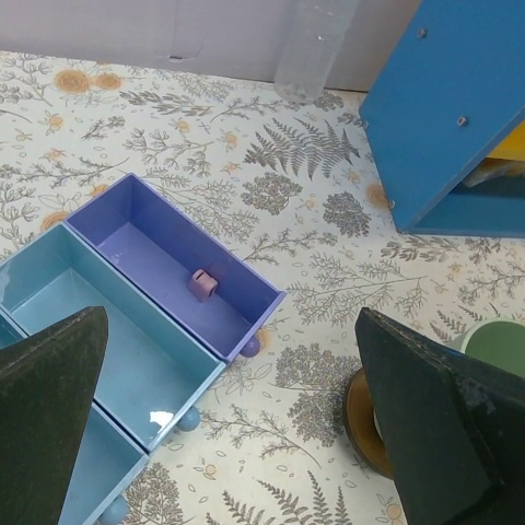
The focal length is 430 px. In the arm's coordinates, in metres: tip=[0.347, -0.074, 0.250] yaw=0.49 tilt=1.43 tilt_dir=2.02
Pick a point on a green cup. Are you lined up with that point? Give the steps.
Green cup: pixel (503, 343)
Where the gripper would land if it went straight down: (179, 413)
Gap right in the image ≈ 0.209 m
Gap up in the image ≈ 0.043 m
Image right, in the arm's axes = (cos(yaw), sin(yaw)) = (cos(0.49), sin(0.49)) = (0.882, 0.471)
Image up, in the arm's axes = (-sin(yaw), cos(yaw)) = (-0.471, 0.882)
Move = gap right * image right + gap up * image up = 0.209 * (0.882, 0.471) + 0.043 * (-0.471, 0.882) = (0.164, 0.136) m
Target = tip + move = (0.347, -0.074) + (0.164, 0.136) = (0.511, 0.062) m
Distance to move = sqrt(0.164^2 + 0.136^2) = 0.213 m
Lined up (within 0.02 m)? 0.213 >= 0.02, so no
